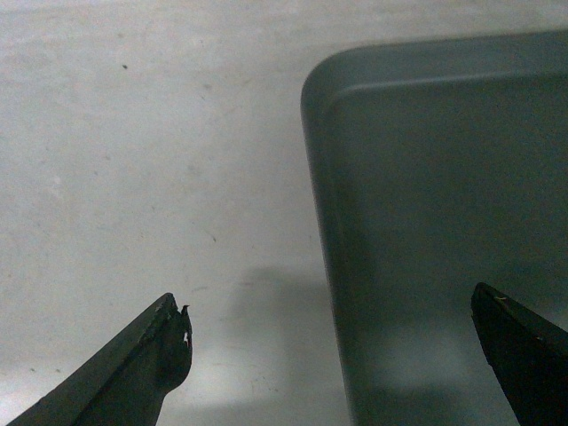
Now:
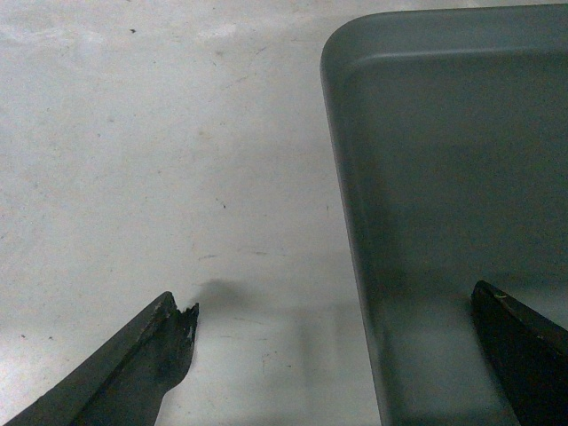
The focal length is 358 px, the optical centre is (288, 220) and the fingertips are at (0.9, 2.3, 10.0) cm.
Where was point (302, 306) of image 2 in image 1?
[287, 333]
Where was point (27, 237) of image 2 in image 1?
[32, 275]
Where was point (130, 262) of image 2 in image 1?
[129, 296]
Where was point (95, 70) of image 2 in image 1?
[91, 108]
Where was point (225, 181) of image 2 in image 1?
[215, 214]
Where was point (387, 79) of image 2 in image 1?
[365, 108]
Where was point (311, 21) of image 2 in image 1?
[294, 51]
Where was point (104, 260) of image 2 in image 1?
[104, 295]
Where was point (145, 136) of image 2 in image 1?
[139, 172]
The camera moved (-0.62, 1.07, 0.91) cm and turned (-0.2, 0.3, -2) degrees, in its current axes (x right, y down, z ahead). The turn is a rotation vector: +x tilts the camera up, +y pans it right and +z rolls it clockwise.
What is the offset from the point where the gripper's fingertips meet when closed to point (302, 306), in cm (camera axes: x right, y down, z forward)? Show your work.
Same point in image 1: (287, 333)
Lens distortion: small
Corrected for the turn = (287, 333) rotated by (0.2, -0.3, 2) degrees = (281, 331)
Parallax in y = 331 - 306 = 25 px
Pixels from centre = 331 - 220 = 111 px
Depth = (focal length · move down - pixels from centre · move ahead) / parallax = (358 · 1.07 - 111 · 0.91) / 25 = (383.06 - 101.01) / 25 = 282.05 / 25 = 11.3 cm
Right of the camera = (x - centre x) · depth / focal length = (302 - 288) · 11.3 / 358 = 0.4 cm
Down from the camera = (y - centre y) · depth / focal length = (306 - 220) · 11.3 / 358 = 2.7 cm
From the fingertips = (right, down, depth) - fingertips = (0.4, 2.7, 11.3) - (0.9, 2.3, 10.0) = (-0.5, 0.4, 1.3) cm
Would the fingertips close on that exact spot? maybe
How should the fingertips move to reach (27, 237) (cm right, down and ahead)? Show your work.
Same point in image 1: (32, 275)
Lens distortion: small
Corrected for the turn = (32, 275) rotated by (0.2, -0.3, 2) degrees = (28, 265)
Parallax in y = 265 - 237 = 28 px
Pixels from centre = 265 - 220 = 45 px
Depth = (focal length · move down - pixels from centre · move ahead) / parallax = (358 · 1.07 - 45 · 0.91) / 28 = (383.06 - 40.95) / 28 = 342.11 / 28 = 12.2 cm
Right of the camera = (x - centre x) · depth / focal length = (27 - 288) · 12.2 / 358 = -8.9 cm
Down from the camera = (y - centre y) · depth / focal length = (237 - 220) · 12.2 / 358 = 0.6 cm
From the fingertips = (right, down, depth) - fingertips = (-8.9, 0.6, 12.2) - (0.9, 2.3, 10.0) = (-9.8, -1.7, 2.2) cm
Would the fingertips close on that exact spot? no
